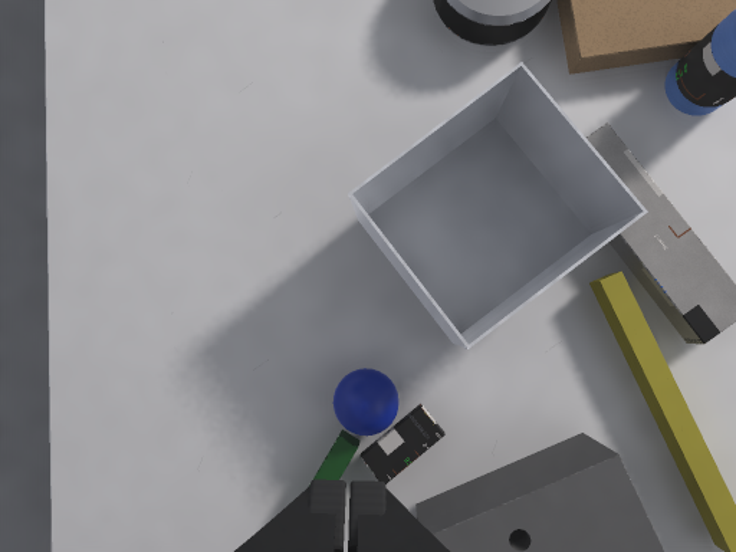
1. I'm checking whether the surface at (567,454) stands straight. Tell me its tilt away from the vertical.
0°
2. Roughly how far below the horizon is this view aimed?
84°
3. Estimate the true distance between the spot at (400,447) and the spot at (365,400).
0.051 m
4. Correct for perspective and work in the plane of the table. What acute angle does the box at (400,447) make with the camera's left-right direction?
39°
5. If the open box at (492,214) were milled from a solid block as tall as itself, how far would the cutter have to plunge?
0.078 m
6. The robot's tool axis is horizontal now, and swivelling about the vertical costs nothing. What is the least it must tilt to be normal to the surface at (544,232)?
90°
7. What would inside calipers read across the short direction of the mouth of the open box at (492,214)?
0.106 m
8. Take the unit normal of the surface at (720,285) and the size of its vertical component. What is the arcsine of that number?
90°
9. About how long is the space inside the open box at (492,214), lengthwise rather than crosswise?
0.120 m
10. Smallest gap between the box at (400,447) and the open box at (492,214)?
0.046 m
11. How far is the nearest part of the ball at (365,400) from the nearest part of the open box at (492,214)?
0.048 m
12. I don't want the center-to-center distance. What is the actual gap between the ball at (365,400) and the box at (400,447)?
0.007 m
